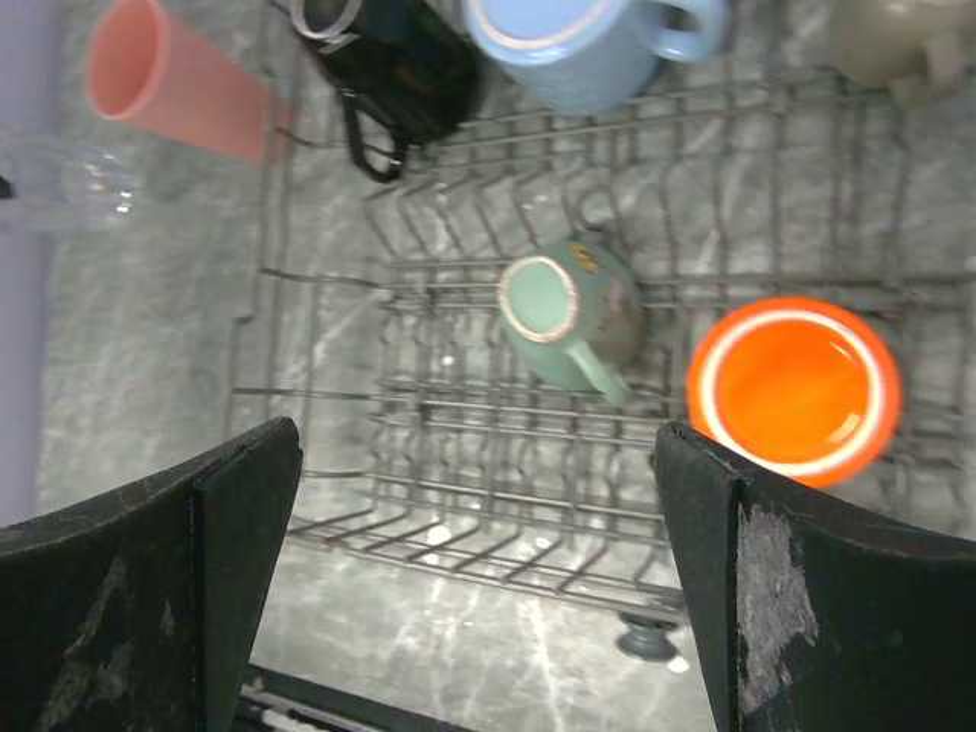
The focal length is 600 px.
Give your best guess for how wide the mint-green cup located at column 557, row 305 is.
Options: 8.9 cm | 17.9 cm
8.9 cm
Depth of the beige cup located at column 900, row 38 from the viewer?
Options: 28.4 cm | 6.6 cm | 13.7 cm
28.4 cm
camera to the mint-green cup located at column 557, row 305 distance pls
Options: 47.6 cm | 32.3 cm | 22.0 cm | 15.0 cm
32.3 cm
